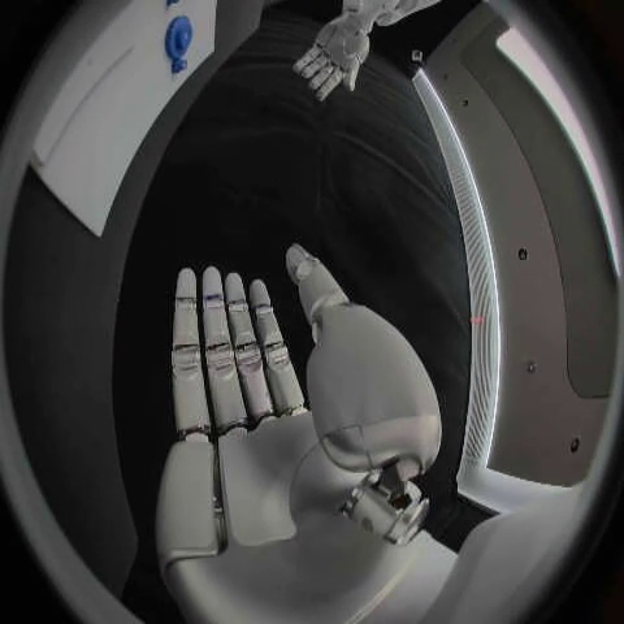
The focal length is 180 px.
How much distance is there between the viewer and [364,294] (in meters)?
0.75

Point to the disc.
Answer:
(181,43)

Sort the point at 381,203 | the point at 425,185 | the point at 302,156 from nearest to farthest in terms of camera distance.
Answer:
the point at 302,156 → the point at 381,203 → the point at 425,185

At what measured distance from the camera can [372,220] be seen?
2.615 feet

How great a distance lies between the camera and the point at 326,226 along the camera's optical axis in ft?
2.35

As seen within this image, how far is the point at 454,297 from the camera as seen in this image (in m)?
0.94

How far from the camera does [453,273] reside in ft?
3.15

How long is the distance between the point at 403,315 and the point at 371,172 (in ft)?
2.15

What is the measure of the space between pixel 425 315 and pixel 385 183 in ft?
2.11

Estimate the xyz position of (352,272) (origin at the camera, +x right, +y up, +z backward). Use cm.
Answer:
(20.3, 13.6, -74.3)

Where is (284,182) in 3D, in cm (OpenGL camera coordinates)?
(-9.3, 42.3, -64.2)

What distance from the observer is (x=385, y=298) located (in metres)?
0.78

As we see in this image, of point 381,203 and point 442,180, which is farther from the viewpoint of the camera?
point 442,180

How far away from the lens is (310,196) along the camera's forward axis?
693mm

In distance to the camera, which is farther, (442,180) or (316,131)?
(442,180)

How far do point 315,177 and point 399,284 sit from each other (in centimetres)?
58.3

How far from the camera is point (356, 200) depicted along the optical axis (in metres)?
0.78

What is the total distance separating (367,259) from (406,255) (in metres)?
0.27
